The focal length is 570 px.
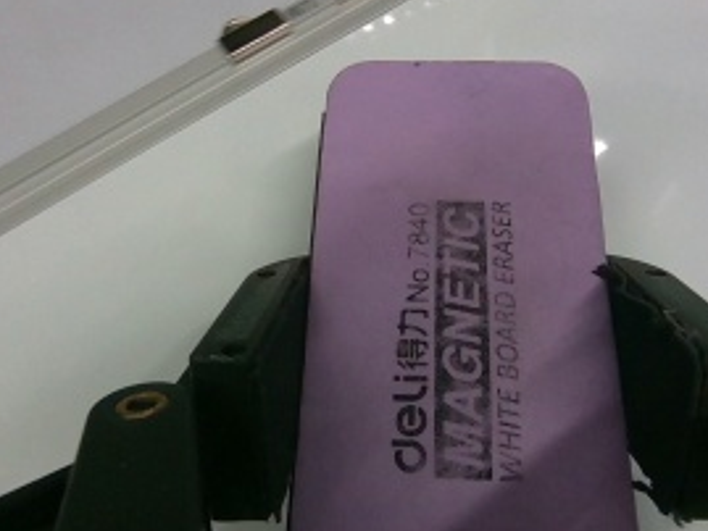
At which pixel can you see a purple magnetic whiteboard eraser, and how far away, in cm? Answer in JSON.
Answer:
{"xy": [461, 348], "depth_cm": 8.2}

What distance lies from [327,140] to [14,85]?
0.417ft

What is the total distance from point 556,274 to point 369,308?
0.095 ft

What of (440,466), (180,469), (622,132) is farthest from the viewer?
(622,132)

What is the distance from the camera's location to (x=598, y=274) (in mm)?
85

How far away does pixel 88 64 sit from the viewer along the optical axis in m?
0.176

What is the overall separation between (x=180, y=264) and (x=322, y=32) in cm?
7.3

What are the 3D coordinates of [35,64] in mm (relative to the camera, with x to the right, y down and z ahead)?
(-94, -60, 179)

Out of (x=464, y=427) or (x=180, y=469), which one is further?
(x=464, y=427)

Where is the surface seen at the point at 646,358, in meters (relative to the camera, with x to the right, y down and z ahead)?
(0.039, 0.012, 0.073)

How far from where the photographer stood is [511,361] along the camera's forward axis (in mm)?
81

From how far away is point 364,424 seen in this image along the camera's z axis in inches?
3.13

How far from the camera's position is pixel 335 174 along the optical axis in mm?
96

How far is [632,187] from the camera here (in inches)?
5.05

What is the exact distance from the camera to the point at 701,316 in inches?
2.73

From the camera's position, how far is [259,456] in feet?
0.231

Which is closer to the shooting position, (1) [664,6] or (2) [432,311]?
(2) [432,311]

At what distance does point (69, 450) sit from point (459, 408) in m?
0.089
